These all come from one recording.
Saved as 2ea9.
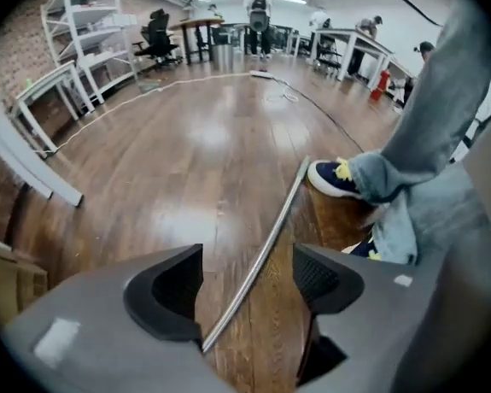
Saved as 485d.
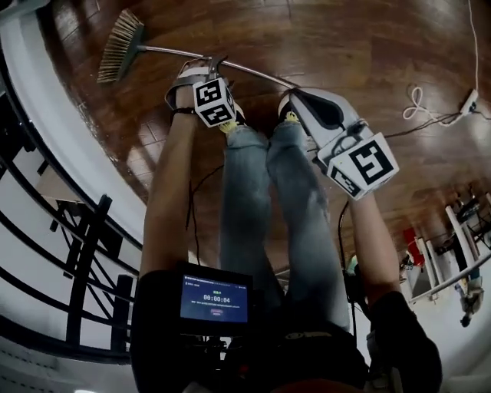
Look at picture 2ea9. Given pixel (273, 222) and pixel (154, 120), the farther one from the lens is pixel (154, 120).
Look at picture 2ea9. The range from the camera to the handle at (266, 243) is 25.7 centimetres.
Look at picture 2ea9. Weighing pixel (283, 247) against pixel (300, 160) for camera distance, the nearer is pixel (283, 247).
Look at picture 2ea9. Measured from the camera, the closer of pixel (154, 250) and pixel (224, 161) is pixel (154, 250).
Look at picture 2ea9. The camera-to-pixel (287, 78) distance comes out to 84.0 centimetres.
